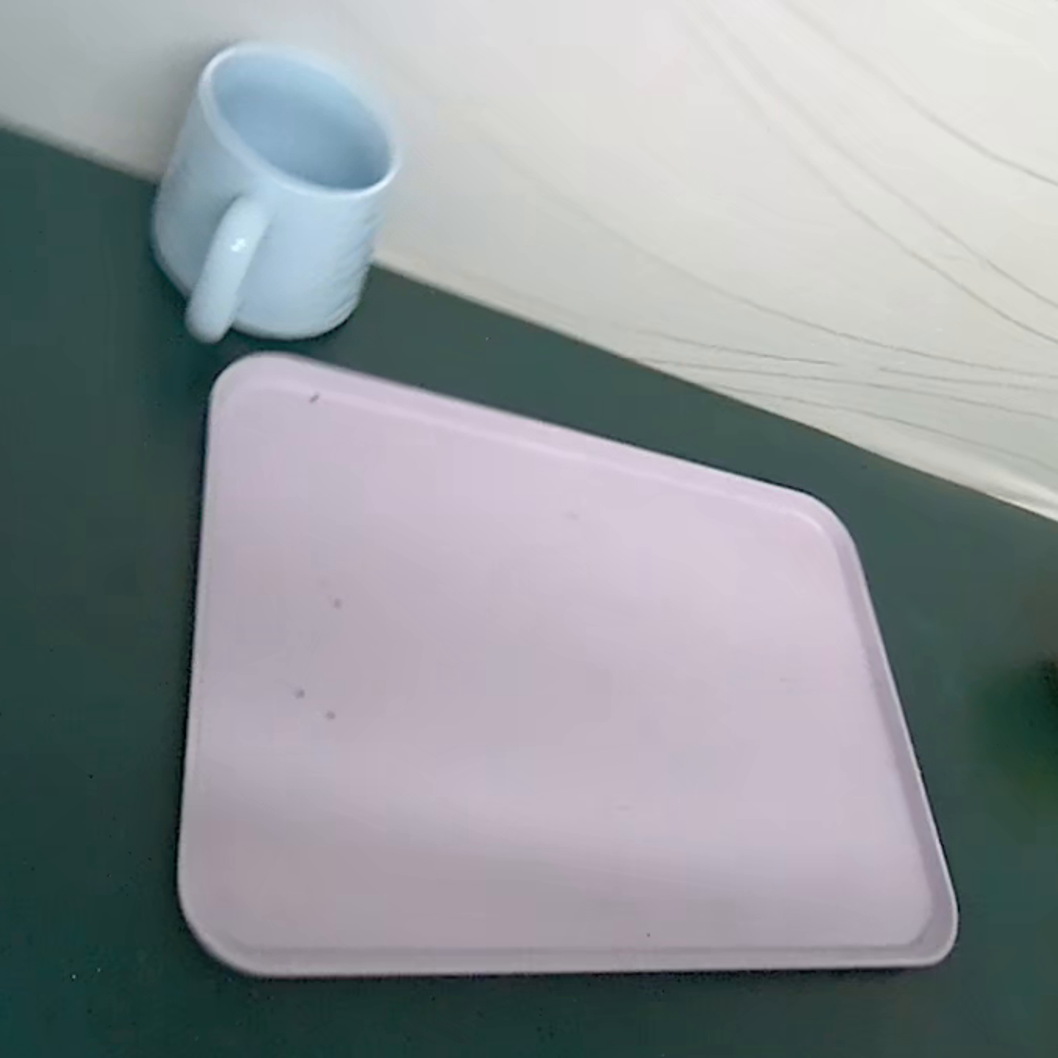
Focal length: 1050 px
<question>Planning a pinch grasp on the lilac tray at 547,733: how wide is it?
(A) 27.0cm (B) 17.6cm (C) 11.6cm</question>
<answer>(A) 27.0cm</answer>
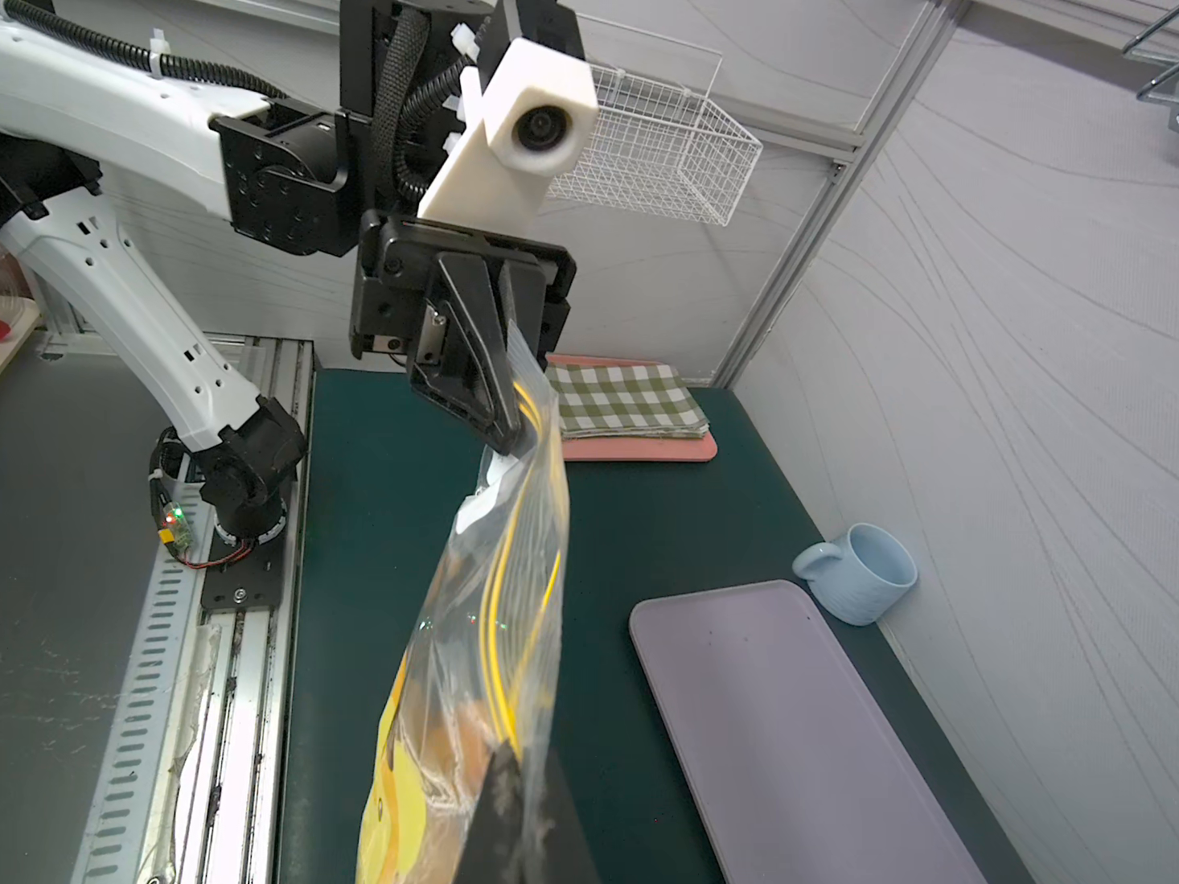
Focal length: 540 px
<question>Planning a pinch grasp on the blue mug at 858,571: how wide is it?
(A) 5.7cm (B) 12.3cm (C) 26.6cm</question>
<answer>(B) 12.3cm</answer>
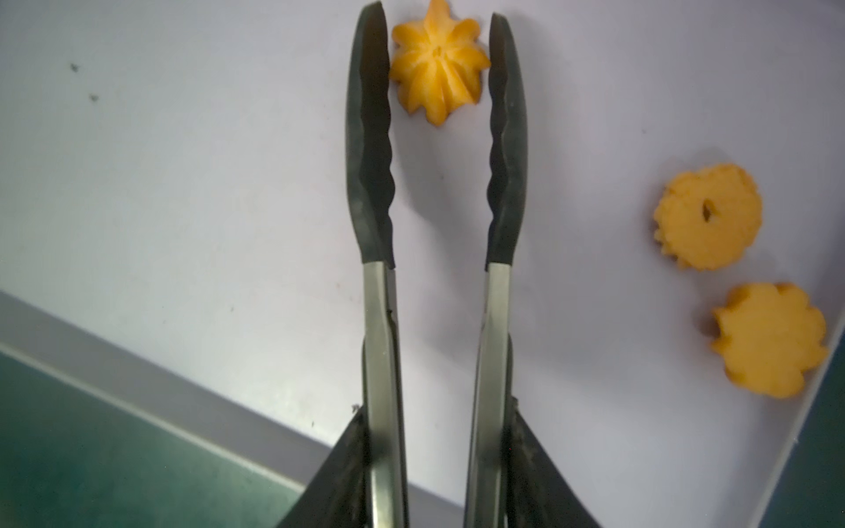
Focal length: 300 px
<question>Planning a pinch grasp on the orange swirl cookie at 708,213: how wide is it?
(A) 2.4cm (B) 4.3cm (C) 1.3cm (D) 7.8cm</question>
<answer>(B) 4.3cm</answer>
